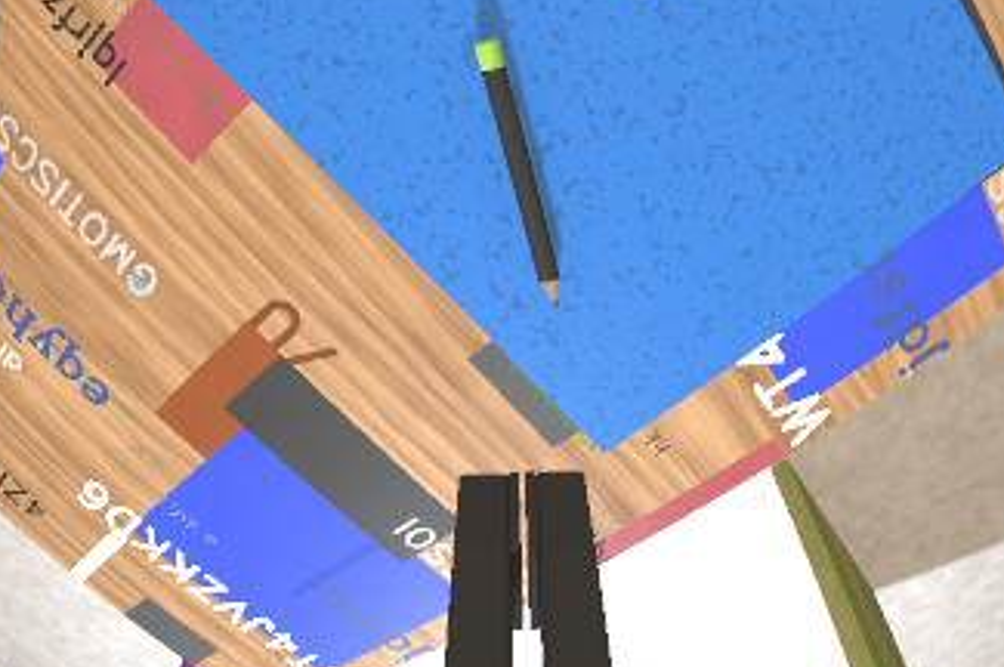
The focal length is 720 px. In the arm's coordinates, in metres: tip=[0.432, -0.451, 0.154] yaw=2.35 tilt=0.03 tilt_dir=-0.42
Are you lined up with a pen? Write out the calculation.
Pen: pixel (520, 165)
Where the gripper would land: (526, 177)
Offset right in the image: about -0.003 m
Offset up in the image: about 0.006 m
Image right, in the arm's axes = (cos(yaw), sin(yaw)) = (cos(2.35), sin(2.35)) = (-0.703, 0.711)
Image up, in the arm's axes = (-sin(yaw), cos(yaw)) = (-0.711, -0.703)
Move = offset right * image right + offset up * image up = -0.003 * (-0.703, 0.711) + 0.006 * (-0.711, -0.703) = (-0.002, -0.006) m
Goal = tip + move = (0.432, -0.451) + (-0.002, -0.006) = (0.430, -0.457) m
Distance to move = sqrt((-0.002)^2 + (-0.006)^2) = 0.006 m
Lined up (within 0.02 m)? 0.006 < 0.02, so yes
